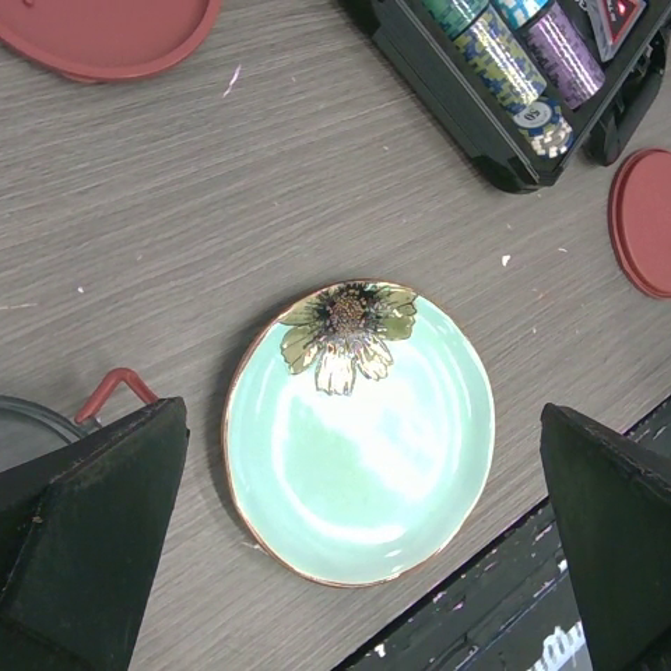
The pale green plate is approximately 0.193 metres in width.
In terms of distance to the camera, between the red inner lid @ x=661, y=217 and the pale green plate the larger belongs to the red inner lid.
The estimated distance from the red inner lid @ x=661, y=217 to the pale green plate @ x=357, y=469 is 0.379 metres.
